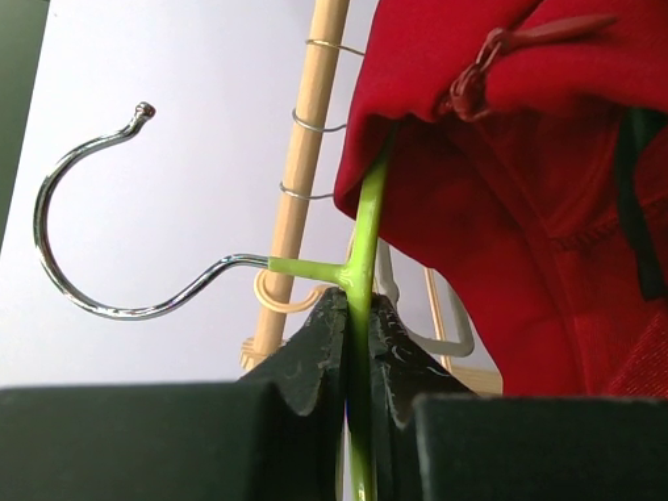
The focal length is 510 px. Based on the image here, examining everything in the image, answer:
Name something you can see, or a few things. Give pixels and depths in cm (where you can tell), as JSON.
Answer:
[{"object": "light green hanger", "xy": [364, 242]}, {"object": "skirt", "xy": [577, 149], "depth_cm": 19.1}, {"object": "metal hook", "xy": [42, 220]}]

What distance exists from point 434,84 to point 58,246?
70.2 centimetres

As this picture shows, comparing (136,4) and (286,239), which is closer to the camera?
(286,239)

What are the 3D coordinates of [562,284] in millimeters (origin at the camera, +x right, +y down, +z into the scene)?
(95, 14, 207)

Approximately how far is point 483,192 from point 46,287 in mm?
686

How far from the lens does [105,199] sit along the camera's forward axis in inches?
28.24

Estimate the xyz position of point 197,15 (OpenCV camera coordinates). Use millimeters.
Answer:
(-189, -327, 711)

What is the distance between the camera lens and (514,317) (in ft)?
0.700

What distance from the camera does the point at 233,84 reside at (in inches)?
28.39

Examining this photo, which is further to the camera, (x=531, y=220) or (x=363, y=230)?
(x=531, y=220)

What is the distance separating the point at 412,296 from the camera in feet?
2.494

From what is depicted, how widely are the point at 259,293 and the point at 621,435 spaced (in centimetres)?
48.5

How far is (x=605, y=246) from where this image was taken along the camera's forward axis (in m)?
0.200

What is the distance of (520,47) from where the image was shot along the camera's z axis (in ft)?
0.453

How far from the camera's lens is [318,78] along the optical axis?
433 millimetres

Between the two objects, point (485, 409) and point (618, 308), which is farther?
point (618, 308)

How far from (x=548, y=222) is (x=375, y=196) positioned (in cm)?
9.5

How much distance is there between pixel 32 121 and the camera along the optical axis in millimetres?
705
